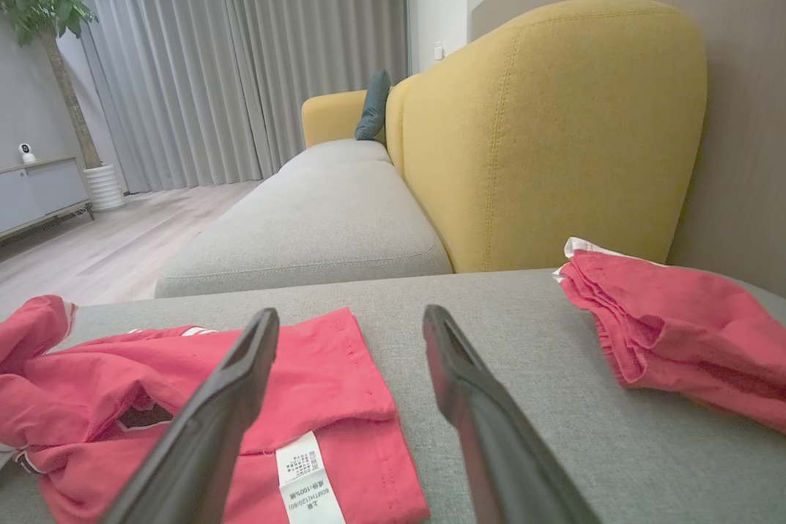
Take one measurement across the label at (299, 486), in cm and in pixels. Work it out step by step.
Real size ≈ 2.5 cm
Edge pixels: (281, 493), (327, 477)
Apparent size = √((327 - 281)² + (493 - 477)²) = 49 px
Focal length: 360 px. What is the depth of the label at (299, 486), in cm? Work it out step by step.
Depth = focal length · real size / apparent size = 360 · 2.5 / 49 = 18.4 cm
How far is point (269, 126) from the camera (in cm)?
360.4
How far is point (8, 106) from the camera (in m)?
2.391
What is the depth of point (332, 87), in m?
3.444
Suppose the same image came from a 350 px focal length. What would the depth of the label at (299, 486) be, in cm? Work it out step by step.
Depth = focal length · real size / apparent size = 350 · 2.5 / 49 = 17.9 cm
